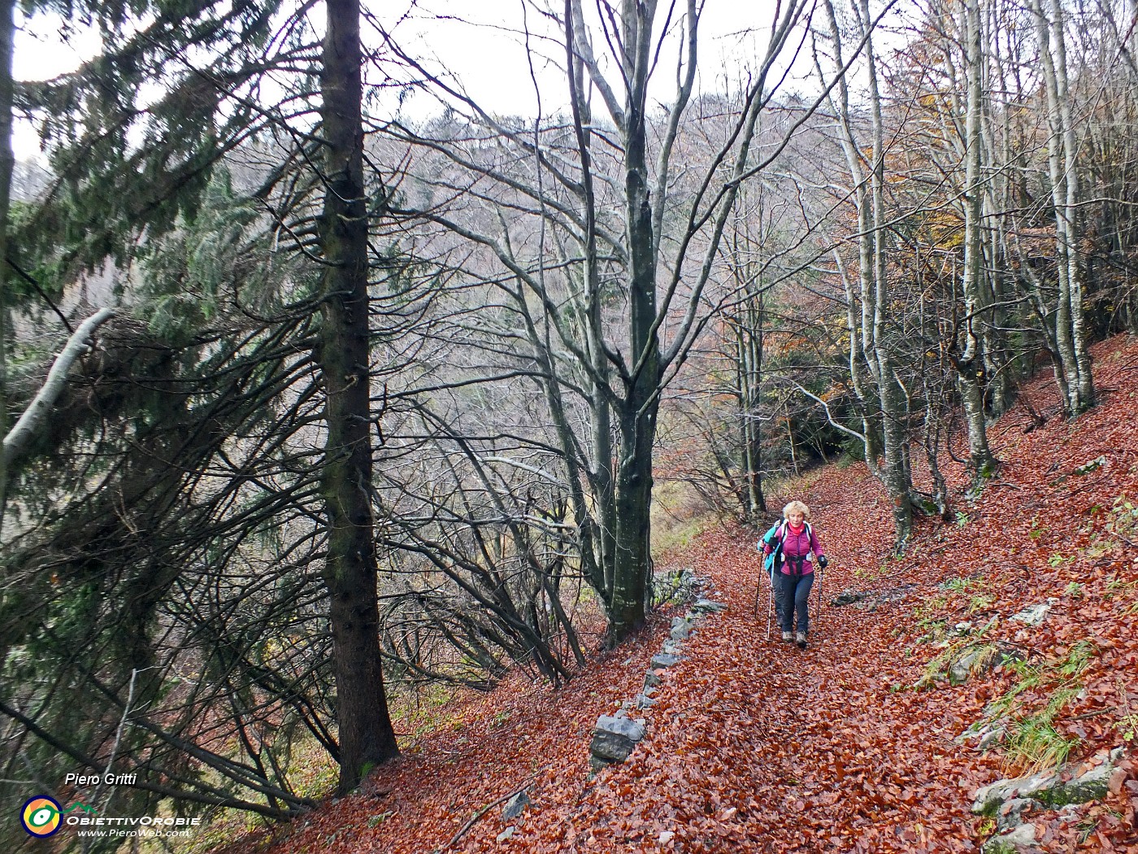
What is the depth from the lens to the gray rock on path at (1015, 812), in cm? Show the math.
Edges: (997, 829), (1039, 802)
True size parallel to the image plane ≈ 27.4 cm
Size in the image = √((1039 − 997)² + (829 − 802)²) = 50 px
Focal length ≈ 610 px
Depth = focal length × true size ÷ size in the image = 610 × 27.4 ÷ 50 = 334.3 cm
